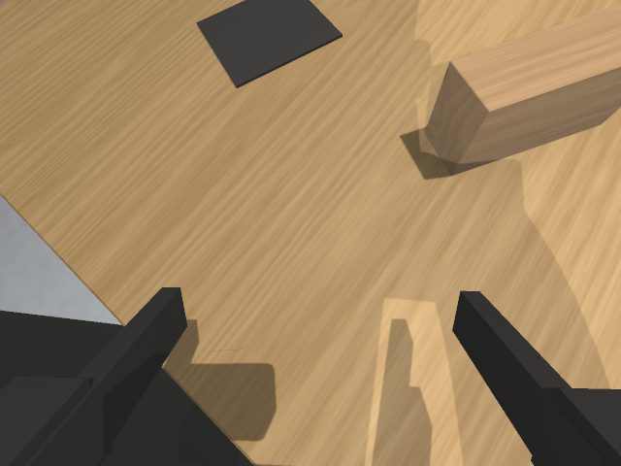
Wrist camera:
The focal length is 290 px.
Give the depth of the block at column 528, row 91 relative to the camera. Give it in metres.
Approximately 0.140 metres.

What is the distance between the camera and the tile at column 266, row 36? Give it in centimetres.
The tile at column 266, row 36 sits about 26.1 centimetres away.

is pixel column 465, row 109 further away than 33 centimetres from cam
No

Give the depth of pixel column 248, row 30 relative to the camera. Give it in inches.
The depth is 10.5 inches.

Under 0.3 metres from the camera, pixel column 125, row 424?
No

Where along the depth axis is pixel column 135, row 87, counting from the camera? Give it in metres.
I'd estimate 0.259 metres.

